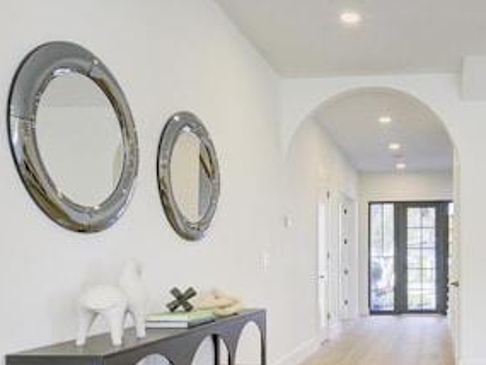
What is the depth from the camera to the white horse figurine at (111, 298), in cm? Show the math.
Edge pixels: (121, 271), (121, 344)
Physical span across the view ≈ 26.8 cm
Span in pixels = 344 − 271 = 73 px
Focal length ≈ 580 px
Depth = focal length × physical span / span in pixels = 580 × 26.8 / 73 = 212.9 cm
